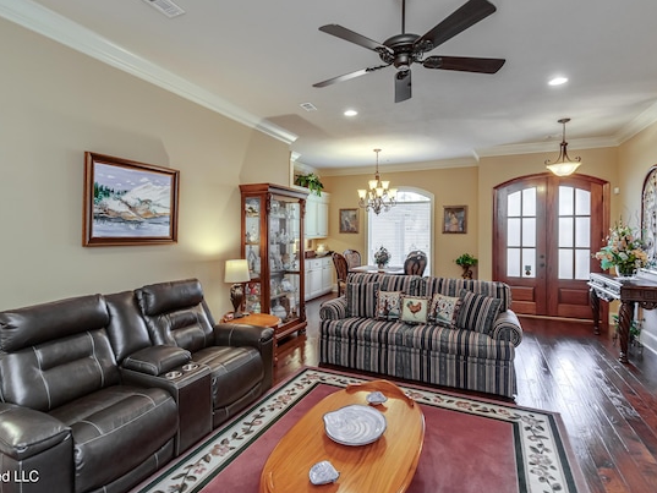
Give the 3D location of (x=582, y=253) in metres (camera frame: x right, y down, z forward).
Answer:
(4.31, 0.12, 5.98)

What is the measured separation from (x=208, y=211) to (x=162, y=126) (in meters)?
1.02

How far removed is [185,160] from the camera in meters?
3.76

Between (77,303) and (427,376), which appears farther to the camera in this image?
(427,376)

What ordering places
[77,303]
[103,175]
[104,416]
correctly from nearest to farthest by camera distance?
1. [104,416]
2. [77,303]
3. [103,175]

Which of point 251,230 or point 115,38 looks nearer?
point 115,38

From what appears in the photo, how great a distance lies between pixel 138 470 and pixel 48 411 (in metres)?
0.65

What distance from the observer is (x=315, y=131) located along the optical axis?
537cm

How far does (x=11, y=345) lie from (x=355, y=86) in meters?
3.48

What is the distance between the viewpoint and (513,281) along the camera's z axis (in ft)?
21.1

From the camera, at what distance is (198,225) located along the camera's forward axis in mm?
3956

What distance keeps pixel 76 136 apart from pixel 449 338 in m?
3.68

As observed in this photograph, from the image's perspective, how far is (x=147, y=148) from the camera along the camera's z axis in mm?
3345

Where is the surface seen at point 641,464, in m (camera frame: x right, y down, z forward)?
(2.04, 1.42, 2.31)

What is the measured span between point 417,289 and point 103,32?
3.76 metres

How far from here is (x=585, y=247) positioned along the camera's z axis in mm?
5971

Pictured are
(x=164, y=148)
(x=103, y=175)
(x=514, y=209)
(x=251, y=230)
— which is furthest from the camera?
(x=514, y=209)

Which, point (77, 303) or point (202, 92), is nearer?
point (77, 303)

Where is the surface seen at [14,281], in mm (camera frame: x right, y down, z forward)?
(-2165, 244, 2417)

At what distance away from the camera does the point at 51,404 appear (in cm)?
212

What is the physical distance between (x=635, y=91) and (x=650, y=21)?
1668 millimetres

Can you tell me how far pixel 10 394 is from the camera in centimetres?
200

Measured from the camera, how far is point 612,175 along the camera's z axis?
5.80 metres
